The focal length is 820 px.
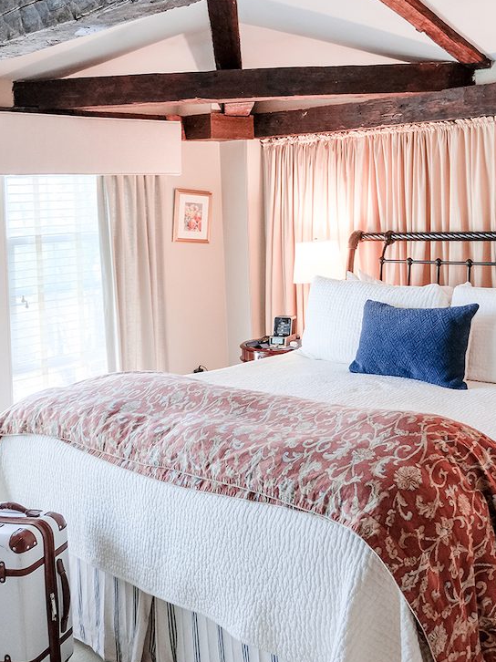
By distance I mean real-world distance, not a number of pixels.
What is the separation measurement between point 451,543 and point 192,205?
3633 mm

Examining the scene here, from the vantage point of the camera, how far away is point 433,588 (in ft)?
6.57

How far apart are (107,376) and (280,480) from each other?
1.35 metres

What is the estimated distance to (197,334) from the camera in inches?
217

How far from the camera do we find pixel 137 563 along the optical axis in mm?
2659

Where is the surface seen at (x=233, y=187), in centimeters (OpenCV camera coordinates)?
(-9, -95, 541)

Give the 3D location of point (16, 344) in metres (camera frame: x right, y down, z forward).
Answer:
(-1.28, 0.07, 4.69)

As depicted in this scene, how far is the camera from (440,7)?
3.39 metres

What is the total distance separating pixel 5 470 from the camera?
327cm

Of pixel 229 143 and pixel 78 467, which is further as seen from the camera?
pixel 229 143

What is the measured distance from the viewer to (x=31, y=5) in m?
2.35

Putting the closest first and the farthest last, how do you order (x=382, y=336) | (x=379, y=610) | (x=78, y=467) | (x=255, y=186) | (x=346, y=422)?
(x=379, y=610) → (x=346, y=422) → (x=78, y=467) → (x=382, y=336) → (x=255, y=186)

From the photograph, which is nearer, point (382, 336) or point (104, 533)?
point (104, 533)

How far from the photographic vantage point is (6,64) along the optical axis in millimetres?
4118

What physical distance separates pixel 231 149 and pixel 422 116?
156cm

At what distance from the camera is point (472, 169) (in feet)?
13.5

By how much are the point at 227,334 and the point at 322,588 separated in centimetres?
364

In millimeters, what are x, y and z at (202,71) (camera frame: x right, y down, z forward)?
(-233, -1335, 4172)

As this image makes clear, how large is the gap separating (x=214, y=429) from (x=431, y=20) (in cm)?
209

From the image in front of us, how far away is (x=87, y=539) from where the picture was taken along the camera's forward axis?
9.42 ft

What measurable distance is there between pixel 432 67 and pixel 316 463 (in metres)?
2.53

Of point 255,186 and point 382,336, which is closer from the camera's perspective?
point 382,336

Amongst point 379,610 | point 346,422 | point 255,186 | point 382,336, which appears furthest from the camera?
point 255,186
